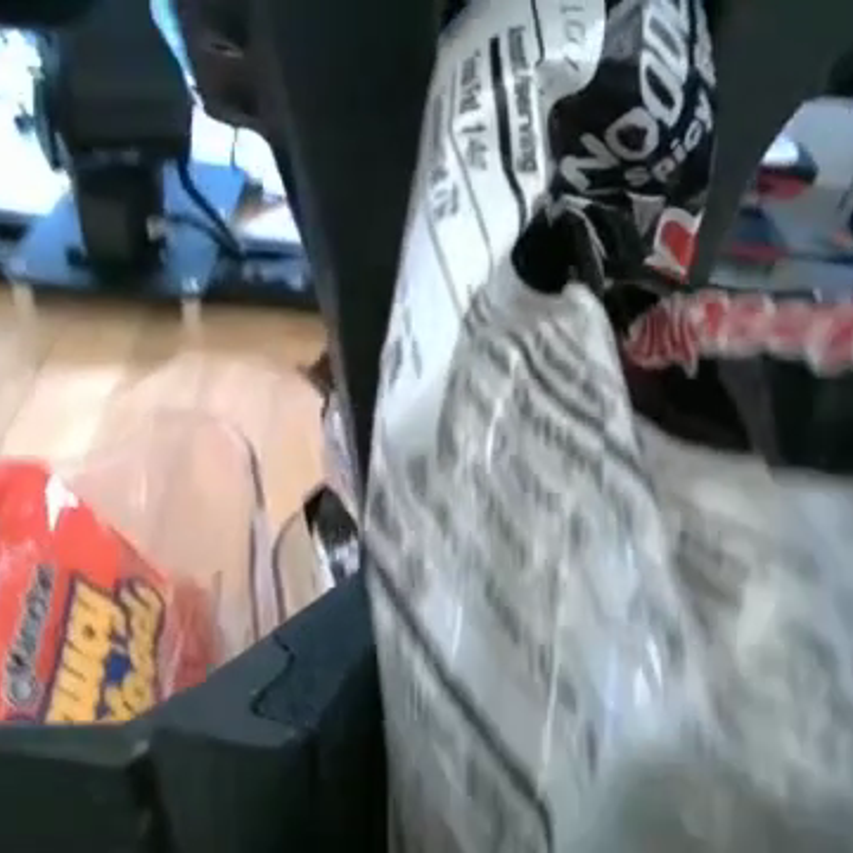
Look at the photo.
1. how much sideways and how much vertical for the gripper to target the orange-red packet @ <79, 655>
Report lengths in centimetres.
left: 13.2 centimetres, down: 8.7 centimetres
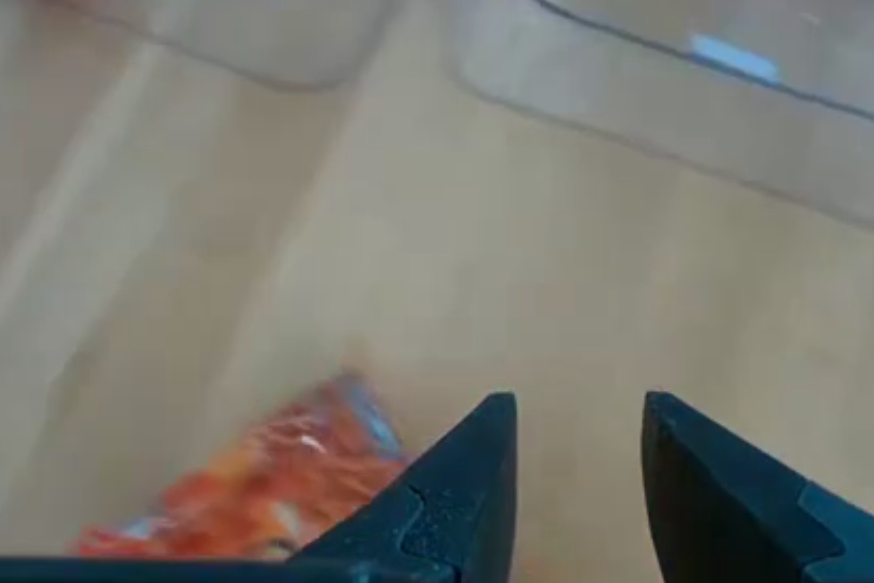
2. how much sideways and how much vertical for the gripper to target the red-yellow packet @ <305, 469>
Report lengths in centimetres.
left: 7.6 centimetres, down: 7.0 centimetres
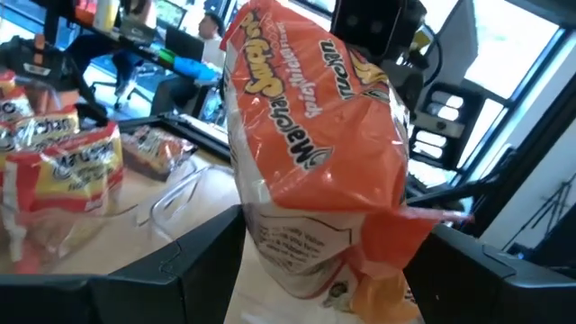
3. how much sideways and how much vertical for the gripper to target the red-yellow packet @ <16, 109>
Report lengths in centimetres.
left: 29.8 centimetres, up: 0.7 centimetres
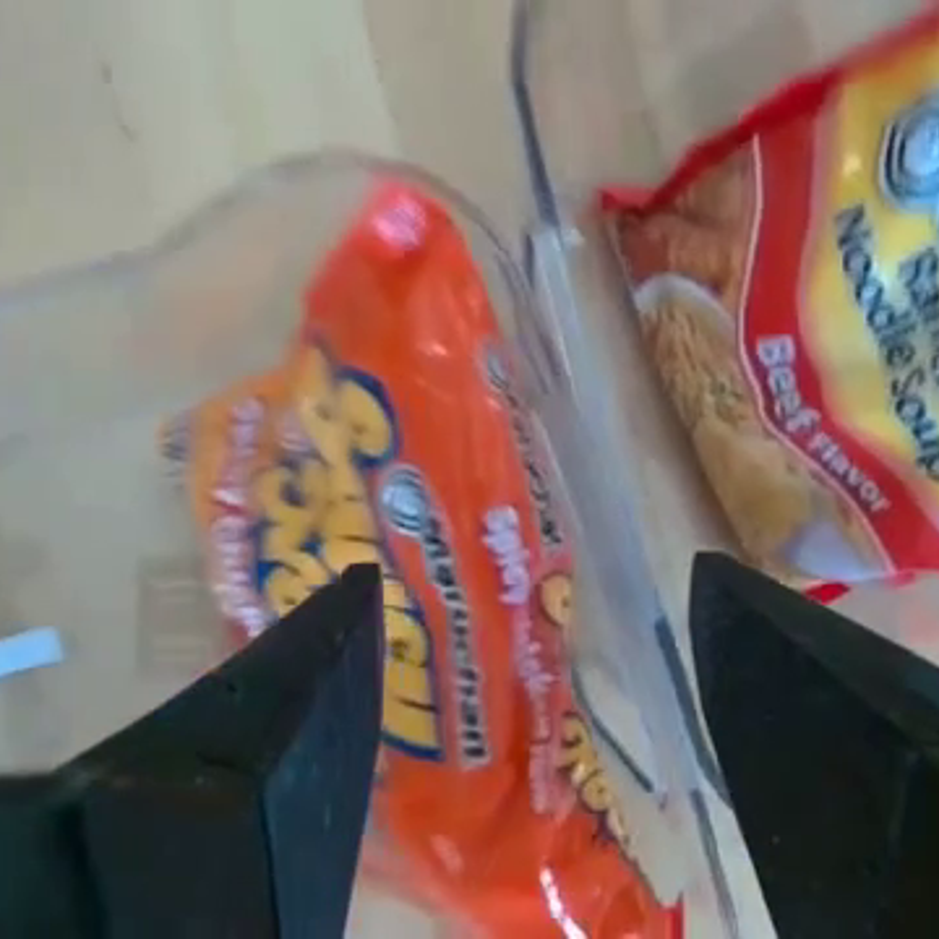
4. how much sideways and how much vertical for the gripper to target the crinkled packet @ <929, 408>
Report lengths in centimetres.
right: 9.4 centimetres, up: 0.5 centimetres
